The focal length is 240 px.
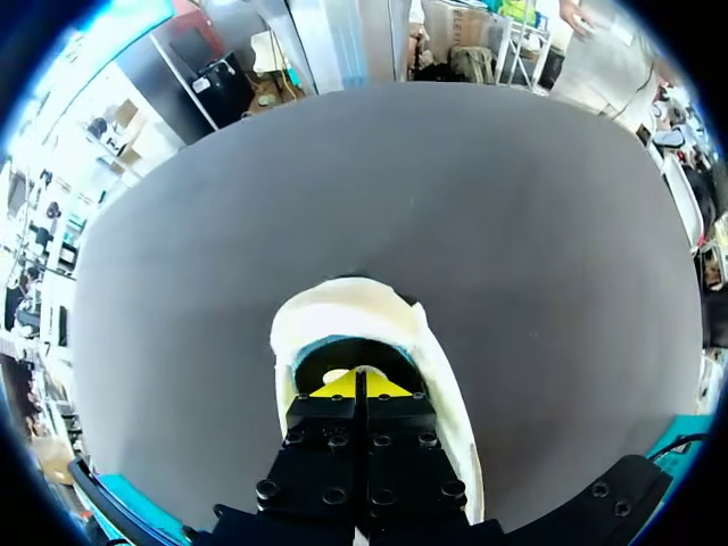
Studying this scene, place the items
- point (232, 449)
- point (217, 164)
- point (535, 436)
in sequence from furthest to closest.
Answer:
point (217, 164)
point (232, 449)
point (535, 436)

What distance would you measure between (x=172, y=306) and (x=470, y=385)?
318 mm

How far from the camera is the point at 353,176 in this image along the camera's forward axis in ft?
0.747

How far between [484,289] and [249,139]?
34.7 centimetres

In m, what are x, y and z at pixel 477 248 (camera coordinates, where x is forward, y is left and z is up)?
(0.191, -0.100, 0.026)

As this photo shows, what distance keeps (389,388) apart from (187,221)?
0.315 metres

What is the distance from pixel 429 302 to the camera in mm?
184

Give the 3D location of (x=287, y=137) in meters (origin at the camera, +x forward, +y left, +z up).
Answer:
(0.262, 0.097, 0.184)

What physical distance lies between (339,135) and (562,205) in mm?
272

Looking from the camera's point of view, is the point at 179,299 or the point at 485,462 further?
the point at 179,299

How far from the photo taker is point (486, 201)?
0.201m

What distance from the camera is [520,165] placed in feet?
0.684

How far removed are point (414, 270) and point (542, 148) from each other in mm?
252

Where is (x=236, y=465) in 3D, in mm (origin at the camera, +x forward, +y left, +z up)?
(162, 126, -187)

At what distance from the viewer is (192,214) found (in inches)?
9.91

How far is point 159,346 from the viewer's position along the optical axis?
0.208 m

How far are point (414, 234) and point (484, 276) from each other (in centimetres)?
7.0

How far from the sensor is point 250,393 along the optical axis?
0.597 ft

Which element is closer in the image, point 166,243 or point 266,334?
point 266,334

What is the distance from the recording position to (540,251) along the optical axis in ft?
0.593

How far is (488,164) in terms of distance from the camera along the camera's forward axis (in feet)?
0.699

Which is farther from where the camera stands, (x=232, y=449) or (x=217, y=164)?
(x=217, y=164)

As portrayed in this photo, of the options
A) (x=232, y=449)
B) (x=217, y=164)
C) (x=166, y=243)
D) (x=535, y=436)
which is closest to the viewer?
(x=535, y=436)
